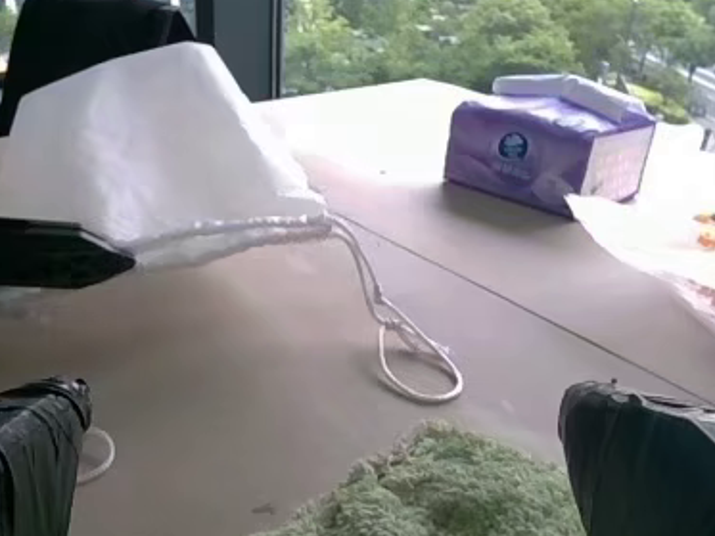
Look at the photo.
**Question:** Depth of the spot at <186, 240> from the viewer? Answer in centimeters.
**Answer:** The camera is 37.1 cm from the spot at <186, 240>.

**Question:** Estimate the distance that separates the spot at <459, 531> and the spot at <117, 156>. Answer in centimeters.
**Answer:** Looks like 30.7 cm.

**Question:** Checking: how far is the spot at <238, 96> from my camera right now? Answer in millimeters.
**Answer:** About 492 mm from the camera.

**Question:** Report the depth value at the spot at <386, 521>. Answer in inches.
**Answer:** The depth is 8.4 in.

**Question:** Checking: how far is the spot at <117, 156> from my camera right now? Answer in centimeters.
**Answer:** Depth: 43.0 cm.

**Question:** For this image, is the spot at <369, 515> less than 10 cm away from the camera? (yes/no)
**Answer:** no

